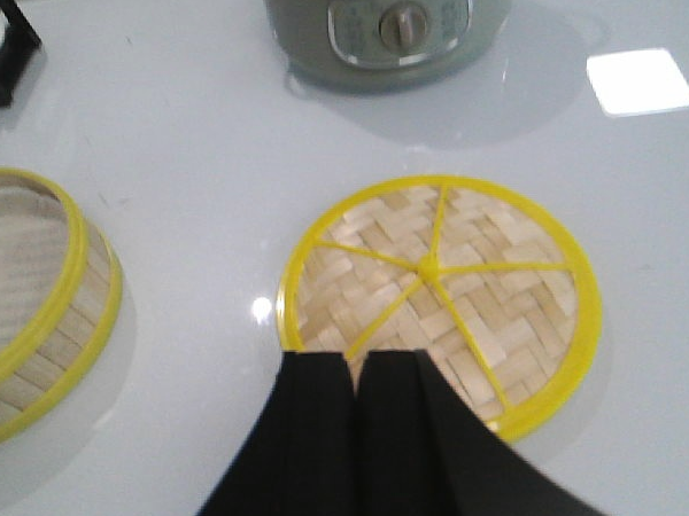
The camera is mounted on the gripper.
nearer the camera, the spot at (245, 494) or the spot at (686, 381) = The spot at (245, 494).
camera depth of the spot at (374, 282) = 15.4 inches.
far object the spot at (377, 218) vs the spot at (562, 95) = The spot at (562, 95).
distance from the spot at (686, 381) to the spot at (392, 100) = 13.4 inches.
the spot at (392, 100) camera distance = 21.5 inches.
